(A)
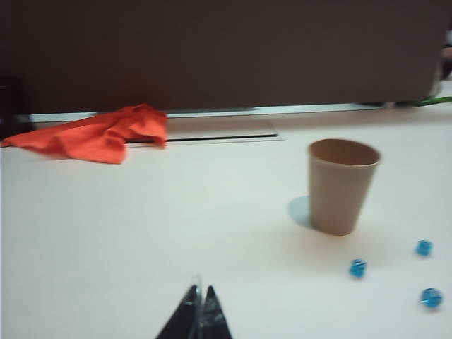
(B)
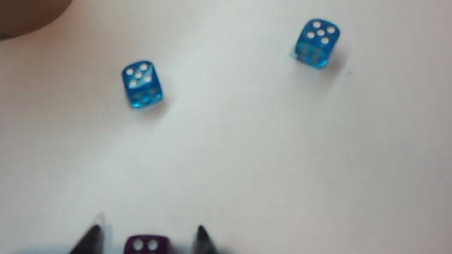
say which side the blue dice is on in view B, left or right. right
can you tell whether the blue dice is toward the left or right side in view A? right
